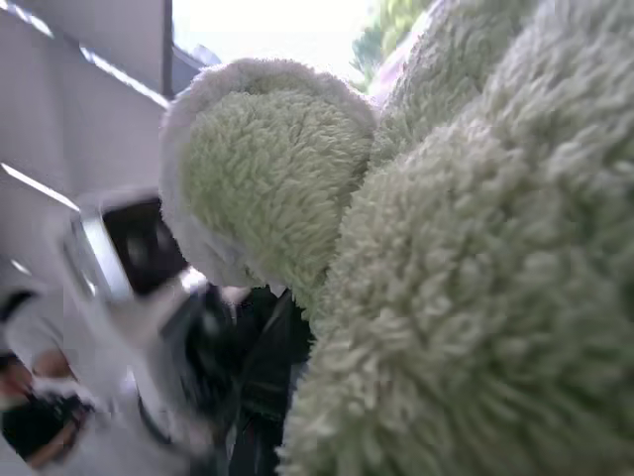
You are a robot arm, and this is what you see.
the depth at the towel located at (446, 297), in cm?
5
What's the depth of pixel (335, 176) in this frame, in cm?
8
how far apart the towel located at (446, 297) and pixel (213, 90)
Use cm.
7
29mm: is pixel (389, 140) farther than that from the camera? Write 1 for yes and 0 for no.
1
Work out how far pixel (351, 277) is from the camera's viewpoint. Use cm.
6
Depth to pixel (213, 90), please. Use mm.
92
